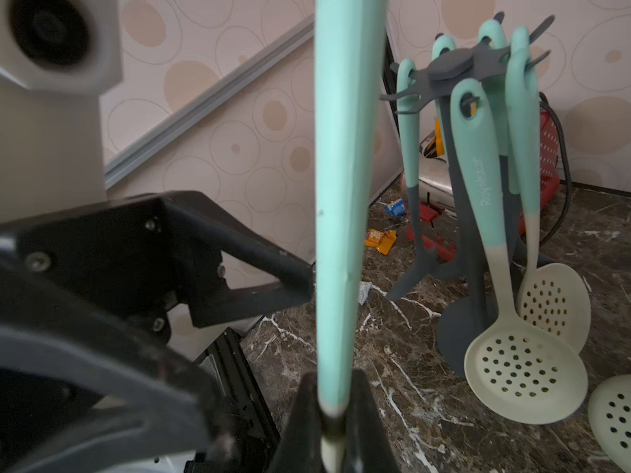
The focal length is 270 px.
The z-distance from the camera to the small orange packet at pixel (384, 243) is 62.7 centimetres.
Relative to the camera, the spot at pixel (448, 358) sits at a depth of 41.5 centimetres.
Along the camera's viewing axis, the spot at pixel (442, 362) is 41.9 centimetres out.
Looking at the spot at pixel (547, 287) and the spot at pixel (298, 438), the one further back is the spot at pixel (547, 287).
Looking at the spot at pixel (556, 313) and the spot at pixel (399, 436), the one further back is the spot at pixel (399, 436).
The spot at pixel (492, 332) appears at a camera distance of 26.5 centimetres.
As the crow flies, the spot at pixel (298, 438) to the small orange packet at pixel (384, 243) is 59.0 centimetres.
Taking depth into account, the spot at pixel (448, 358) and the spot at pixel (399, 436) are 13.4 centimetres apart.
